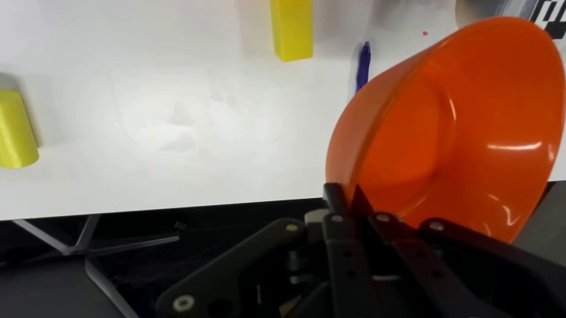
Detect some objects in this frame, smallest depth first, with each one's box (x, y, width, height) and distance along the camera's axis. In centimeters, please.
yellow rectangular block: [270, 0, 43, 62]; 27.0 cm
yellow cylinder: [0, 90, 39, 79]; 27.8 cm
blue pen: [356, 42, 15, 51]; 34.2 cm

